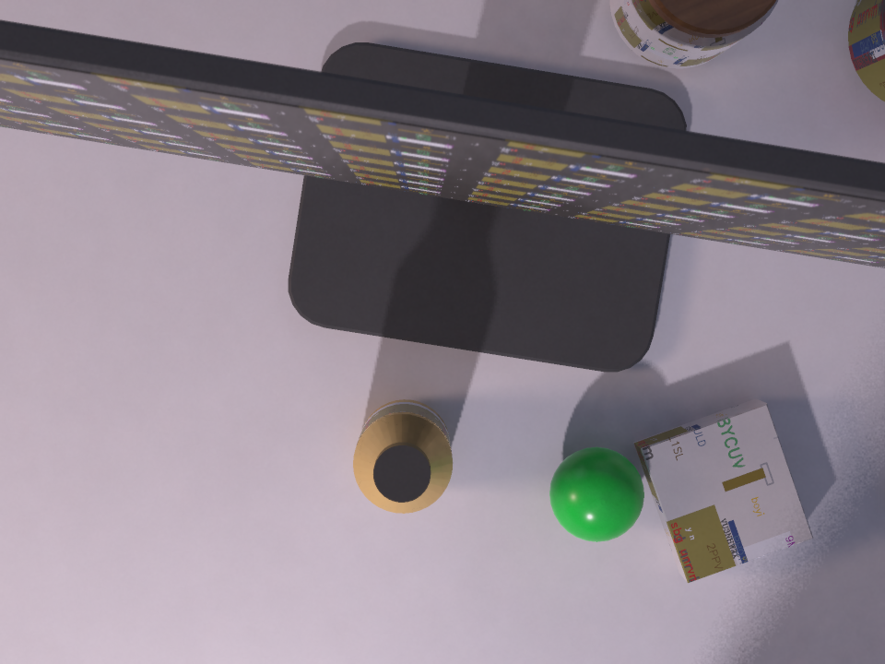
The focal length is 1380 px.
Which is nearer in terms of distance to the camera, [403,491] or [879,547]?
[403,491]

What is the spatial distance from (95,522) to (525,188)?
438mm

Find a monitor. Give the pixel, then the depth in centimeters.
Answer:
(464, 155), 40.0 centimeters

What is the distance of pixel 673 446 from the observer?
2.643ft

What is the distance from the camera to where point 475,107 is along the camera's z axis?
12.90 inches

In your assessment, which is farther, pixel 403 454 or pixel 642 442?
pixel 642 442

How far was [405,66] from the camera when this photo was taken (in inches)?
31.92

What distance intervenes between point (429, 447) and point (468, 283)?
0.123m

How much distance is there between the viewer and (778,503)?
0.808 metres

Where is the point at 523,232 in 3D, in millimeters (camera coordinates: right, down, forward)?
(48, -59, 817)

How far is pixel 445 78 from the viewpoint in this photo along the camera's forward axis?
2.662 feet

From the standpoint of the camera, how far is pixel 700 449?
806 millimetres

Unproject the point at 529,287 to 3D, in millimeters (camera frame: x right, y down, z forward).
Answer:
(52, -27, 818)

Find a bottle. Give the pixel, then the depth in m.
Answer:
[403, 456], 0.717 m

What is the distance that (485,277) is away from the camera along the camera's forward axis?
2.683ft

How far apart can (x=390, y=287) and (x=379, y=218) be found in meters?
0.041

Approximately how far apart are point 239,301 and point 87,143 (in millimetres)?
130

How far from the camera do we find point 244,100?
338 mm

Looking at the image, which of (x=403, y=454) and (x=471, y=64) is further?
(x=471, y=64)
